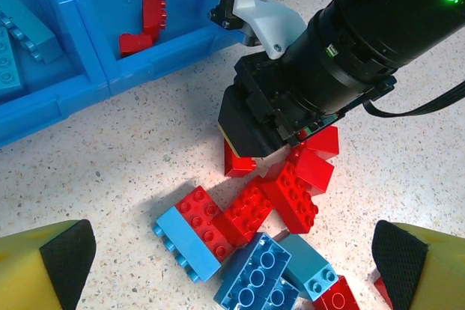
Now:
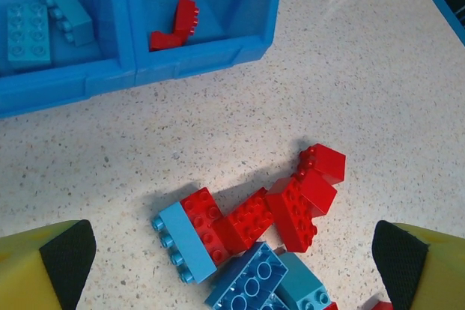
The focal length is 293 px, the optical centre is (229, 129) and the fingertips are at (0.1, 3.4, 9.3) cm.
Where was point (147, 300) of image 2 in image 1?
[160, 302]
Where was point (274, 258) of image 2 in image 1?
[276, 246]
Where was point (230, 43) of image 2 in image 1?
[201, 33]
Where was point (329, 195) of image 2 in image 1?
[326, 172]
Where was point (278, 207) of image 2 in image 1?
[275, 194]
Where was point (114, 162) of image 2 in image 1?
[106, 175]
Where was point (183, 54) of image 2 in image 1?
[153, 54]
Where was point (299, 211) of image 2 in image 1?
[297, 194]
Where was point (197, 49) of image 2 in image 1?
[167, 47]
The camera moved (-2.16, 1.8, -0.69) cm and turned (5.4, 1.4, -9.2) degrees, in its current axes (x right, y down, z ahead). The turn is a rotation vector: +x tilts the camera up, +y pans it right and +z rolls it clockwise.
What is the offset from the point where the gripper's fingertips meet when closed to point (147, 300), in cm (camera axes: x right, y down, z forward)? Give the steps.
Same point in image 1: (160, 302)
Lens distortion: small
Corrected for the turn = (160, 302) rotated by (-5.4, -1.4, 9.2) degrees = (117, 328)
Disparity in x = 117 − 147 = -30 px
Pixels from centre = 117 − 229 = -112 px
Depth = (focal length × move right − pixels from centre × move ahead) / disparity = (293 × (-2.16) − (-112) × (-0.69)) / (-30) = (-632.88 − 77.28) / (-30) = -710.16 / (-30) = 23.7 cm
Right of the camera ≈ -6.7 cm
Down from the camera ≈ 14.0 cm
From the fingertips = (right, down, depth) − fingertips = (-6.7, 14.0, 23.7) − (0.1, 3.4, 9.3) = (-6.8, 10.6, 14.4) cm
Between the fingers? no
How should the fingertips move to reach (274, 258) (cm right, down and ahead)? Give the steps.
Same point in image 1: (276, 246)
Lens distortion: small
Corrected for the turn = (276, 246) rotated by (-5.4, -1.4, 9.2) degrees = (248, 285)
Disparity in y = 285 − 258 = 27 px
Pixels from centre = 285 − 129 = 156 px
Depth = (focal length × move down − pixels from centre × move ahead) / disparity = (293 × 1.8 − 156 × (-0.69)) / 27 = (527.4 − (-107.64)) / 27 = 635.04 / 27 = 23.5 cm
Right of the camera = (x − centre x) × depth / focal length = (274 − 229) × 23.5 / 293 = 3.6 cm
Down from the camera = (y − centre y) × depth / focal length = (258 − 129) × 23.5 / 293 = 10.3 cm
From the fingertips = (right, down, depth) − fingertips = (3.6, 10.3, 23.5) − (0.1, 3.4, 9.3) = (3.5, 6.9, 14.2) cm
Between the fingers? no
